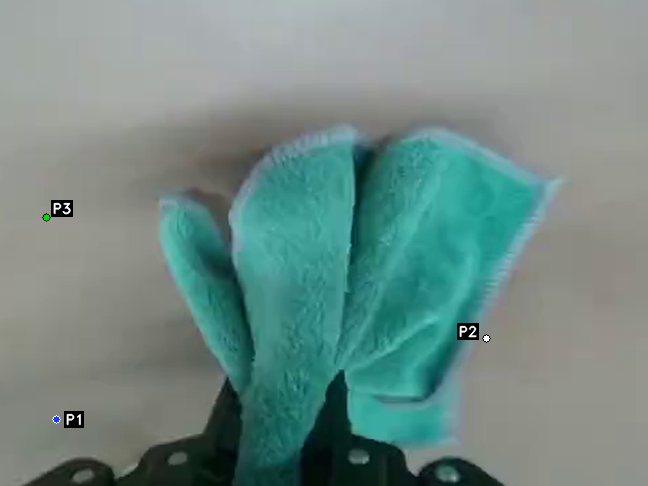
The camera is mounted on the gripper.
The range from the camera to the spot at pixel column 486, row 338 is 23.3 cm.
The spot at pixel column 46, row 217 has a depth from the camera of 20.3 cm.
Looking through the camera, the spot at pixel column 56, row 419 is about 23.5 cm away.
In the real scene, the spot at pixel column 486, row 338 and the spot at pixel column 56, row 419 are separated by 19.9 cm, point to point.
